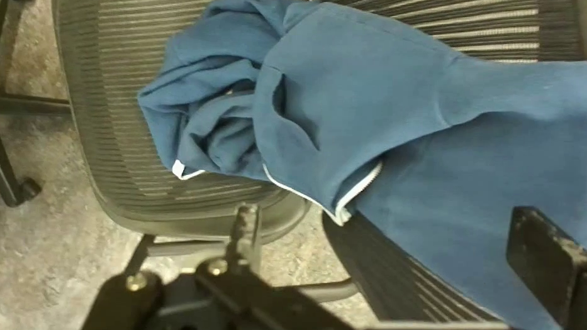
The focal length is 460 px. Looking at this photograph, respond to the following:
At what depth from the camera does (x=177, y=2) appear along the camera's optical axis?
0.75 m

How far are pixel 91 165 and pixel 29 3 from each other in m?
0.61

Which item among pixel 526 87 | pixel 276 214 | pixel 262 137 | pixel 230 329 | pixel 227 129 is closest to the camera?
pixel 230 329

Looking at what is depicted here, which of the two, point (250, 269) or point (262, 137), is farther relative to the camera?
point (262, 137)

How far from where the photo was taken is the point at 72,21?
0.79 meters

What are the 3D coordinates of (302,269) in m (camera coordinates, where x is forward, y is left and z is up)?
(1.401, -0.028, -0.317)

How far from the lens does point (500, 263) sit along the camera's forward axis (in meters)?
0.34

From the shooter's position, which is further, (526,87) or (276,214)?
(276,214)

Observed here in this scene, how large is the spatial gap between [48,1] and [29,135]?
1.221 feet

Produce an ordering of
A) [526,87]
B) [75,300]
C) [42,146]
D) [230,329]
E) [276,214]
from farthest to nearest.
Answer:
[75,300], [42,146], [276,214], [526,87], [230,329]

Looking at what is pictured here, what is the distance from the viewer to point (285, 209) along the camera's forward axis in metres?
0.80

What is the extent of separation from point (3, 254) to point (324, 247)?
0.98m

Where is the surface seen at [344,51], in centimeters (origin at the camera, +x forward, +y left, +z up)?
(42.4, -4.7, 10.4)

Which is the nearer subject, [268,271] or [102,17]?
[102,17]

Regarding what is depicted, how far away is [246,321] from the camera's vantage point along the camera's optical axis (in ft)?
0.31

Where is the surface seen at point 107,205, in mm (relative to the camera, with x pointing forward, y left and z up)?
(865, 349, -76)

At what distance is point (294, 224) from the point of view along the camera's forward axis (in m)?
0.82

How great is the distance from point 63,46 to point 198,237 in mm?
414

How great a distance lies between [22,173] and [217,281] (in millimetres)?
1441

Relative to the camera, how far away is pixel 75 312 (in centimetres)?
146.4

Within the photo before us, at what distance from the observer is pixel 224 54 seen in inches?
26.64

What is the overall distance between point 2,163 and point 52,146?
0.13m

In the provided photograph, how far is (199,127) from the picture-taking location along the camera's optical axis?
705 millimetres
